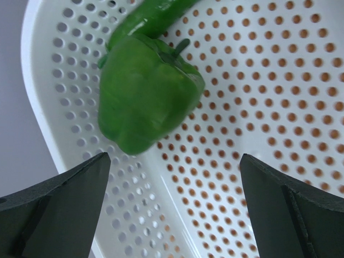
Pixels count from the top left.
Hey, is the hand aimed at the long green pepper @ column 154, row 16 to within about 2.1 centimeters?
no
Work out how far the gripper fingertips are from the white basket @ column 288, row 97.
The distance separating the white basket @ column 288, row 97 from the fingertips is 10.3 centimeters.
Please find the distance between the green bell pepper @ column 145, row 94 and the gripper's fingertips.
The green bell pepper @ column 145, row 94 is located 4.7 centimeters from the end effector's fingertips.
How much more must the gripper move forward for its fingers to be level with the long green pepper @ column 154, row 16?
Along the tool axis, the long green pepper @ column 154, row 16 sits beyond the tool tip by 10.3 centimeters.
